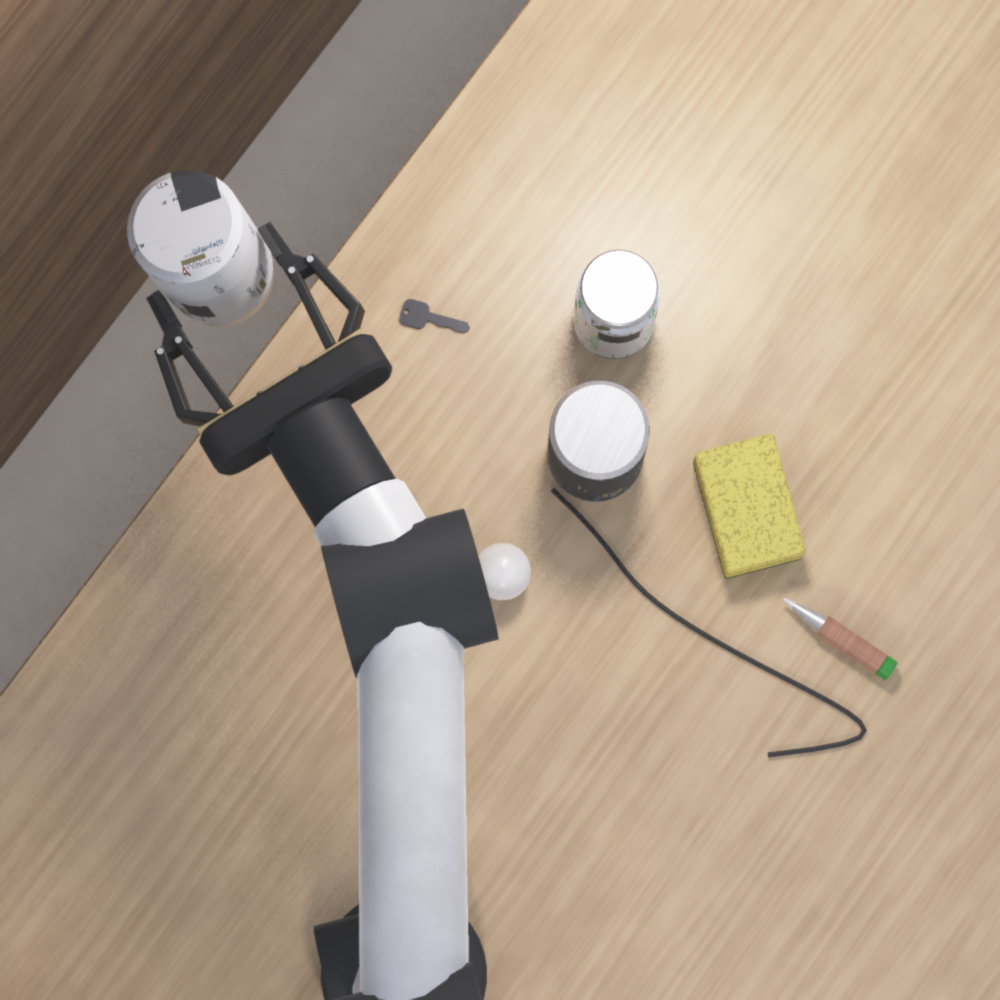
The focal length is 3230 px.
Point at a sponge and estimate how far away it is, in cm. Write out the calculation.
Position in the image: (749, 506)
Opposite edges: (732, 443), (766, 568)
Span in the image = √((766 − 732)² + (568 − 443)²) = 130 px
Actual span ≈ 9.8 cm
Depth = focal length × actual span ÷ span in the image = 3230 × 9.8 ÷ 130 = 243.5 cm
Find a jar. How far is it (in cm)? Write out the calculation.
Position in the image: (200, 248)
Opposite edges: (155, 281), (248, 216)
Span in the image = √((248 − 155)² + (281 − 216)²) = 113 px
Actual span ≈ 7.9 cm
Depth = focal length × actual span ÷ span in the image = 3230 × 7.9 ÷ 113 = 225.8 cm
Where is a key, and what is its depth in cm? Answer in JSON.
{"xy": [424, 316], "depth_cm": 249.4}
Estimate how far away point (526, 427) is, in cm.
248.4
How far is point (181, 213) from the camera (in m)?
2.225
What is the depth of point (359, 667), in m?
2.190
